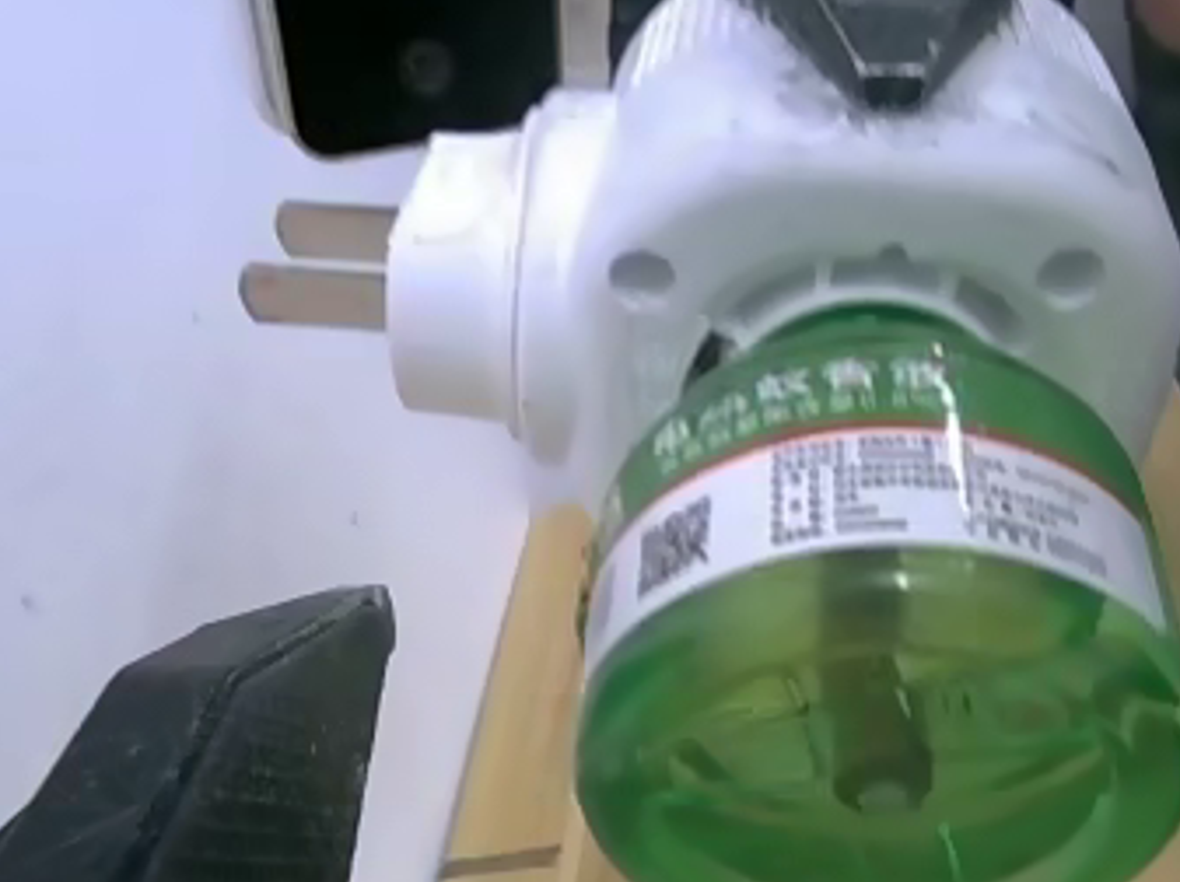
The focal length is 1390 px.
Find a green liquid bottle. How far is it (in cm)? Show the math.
Pixel: (887, 708)
Endpoints: (586, 630), (1174, 630)
Size in the image = 1174 − 586 = 588 px
Physical size ≈ 4.2 cm
Distance = focal length × physical size / size in the image = 1390 × 4.2 / 588 = 9.9 cm
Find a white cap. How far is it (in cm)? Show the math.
Pixel: (453, 260)
Endpoints: (447, 411), (461, 138)
Size in the image = √((461 − 447)² + (411 − 138)²) = 273 px
Physical size ≈ 2.5 cm
Distance = focal length × physical size / size in the image = 1390 × 2.5 / 273 = 12.7 cm
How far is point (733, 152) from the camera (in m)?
0.111
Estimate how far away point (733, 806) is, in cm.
10.5
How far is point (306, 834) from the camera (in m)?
0.082
